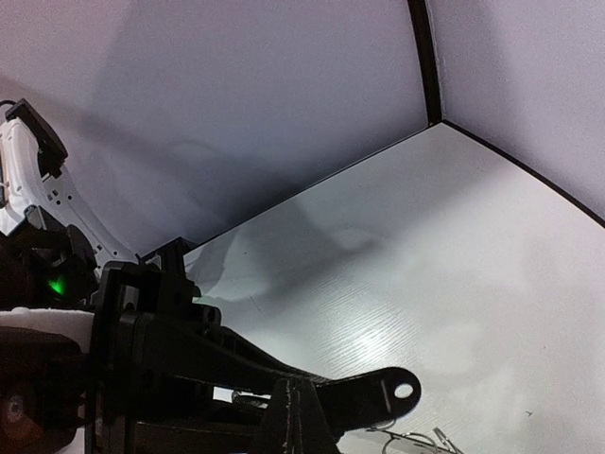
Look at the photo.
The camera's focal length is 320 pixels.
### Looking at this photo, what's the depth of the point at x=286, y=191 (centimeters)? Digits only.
76.7

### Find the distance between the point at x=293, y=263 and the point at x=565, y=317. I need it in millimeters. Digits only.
451

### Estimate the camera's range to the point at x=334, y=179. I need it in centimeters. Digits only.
70.1

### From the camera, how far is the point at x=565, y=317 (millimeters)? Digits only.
324

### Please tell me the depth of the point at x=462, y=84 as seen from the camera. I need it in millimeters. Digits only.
621

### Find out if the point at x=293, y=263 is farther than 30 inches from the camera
No

